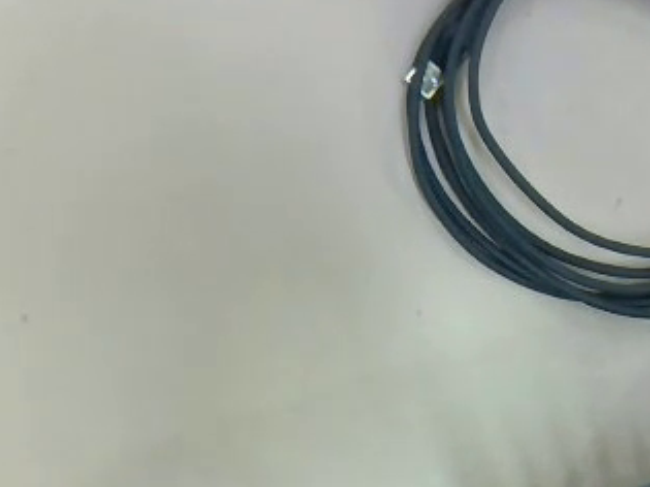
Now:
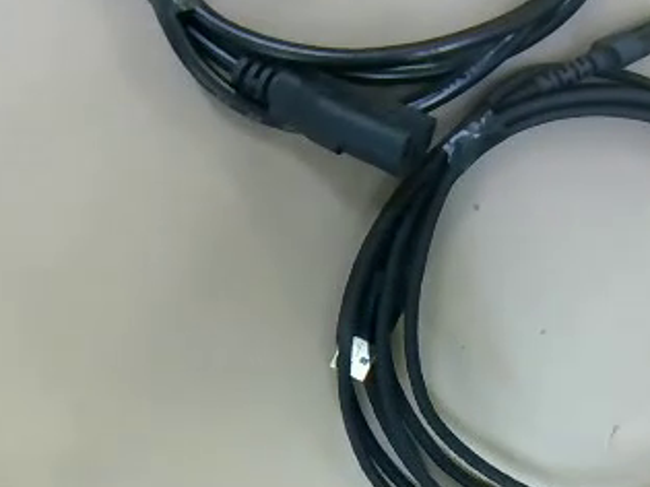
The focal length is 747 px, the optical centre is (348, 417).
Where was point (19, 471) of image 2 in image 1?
[111, 131]
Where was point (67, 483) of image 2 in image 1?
[151, 147]
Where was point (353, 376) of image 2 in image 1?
[422, 94]
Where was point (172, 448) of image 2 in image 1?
[255, 131]
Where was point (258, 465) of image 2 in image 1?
[326, 158]
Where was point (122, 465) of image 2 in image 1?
[208, 138]
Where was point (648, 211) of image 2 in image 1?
out of view
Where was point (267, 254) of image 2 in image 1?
[370, 6]
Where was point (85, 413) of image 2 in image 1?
[189, 91]
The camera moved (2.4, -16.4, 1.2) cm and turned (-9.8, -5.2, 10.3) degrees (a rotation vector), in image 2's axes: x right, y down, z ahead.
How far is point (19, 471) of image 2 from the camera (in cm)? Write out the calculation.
In image 1: (111, 131)
Lens distortion: too large to triangulate
Depth by eye ≈ 25.2 cm
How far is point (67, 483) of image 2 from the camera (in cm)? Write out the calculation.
In image 1: (151, 147)
Lens distortion: too large to triangulate
Depth by eye ≈ 25.3 cm
